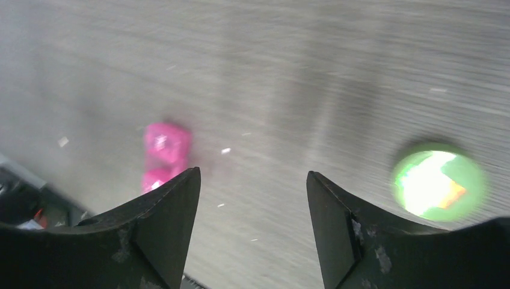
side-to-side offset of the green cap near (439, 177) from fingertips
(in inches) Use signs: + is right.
4.7
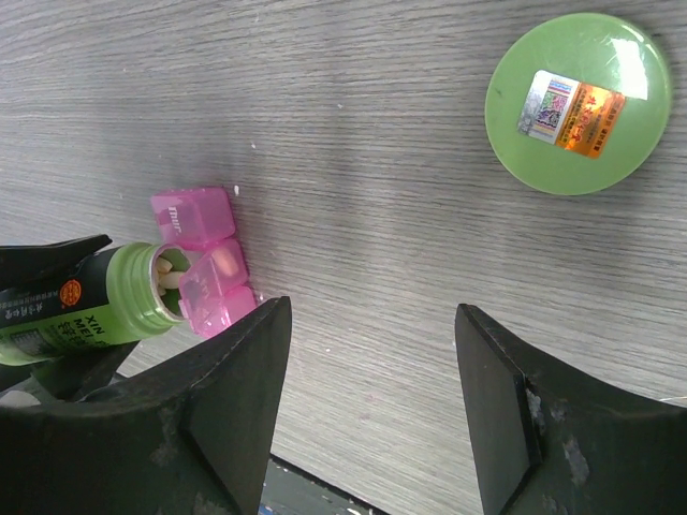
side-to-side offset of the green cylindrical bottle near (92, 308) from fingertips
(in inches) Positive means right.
-5.2
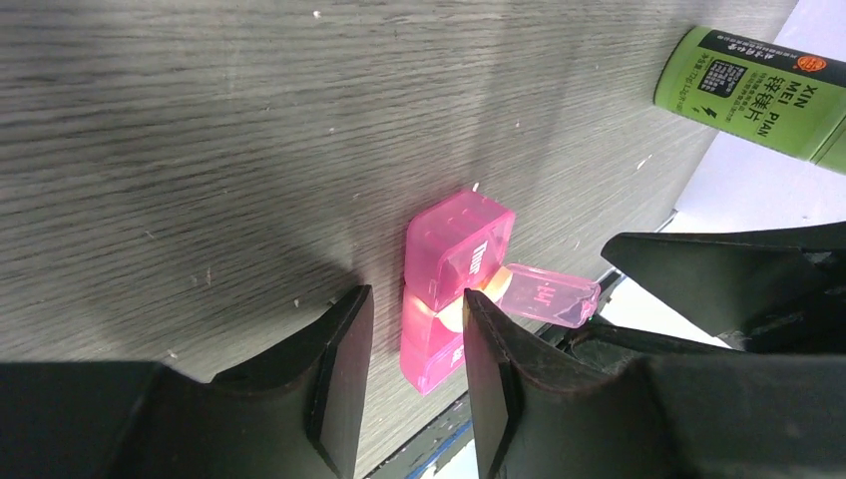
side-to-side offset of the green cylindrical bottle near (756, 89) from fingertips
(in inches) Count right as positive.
7.1
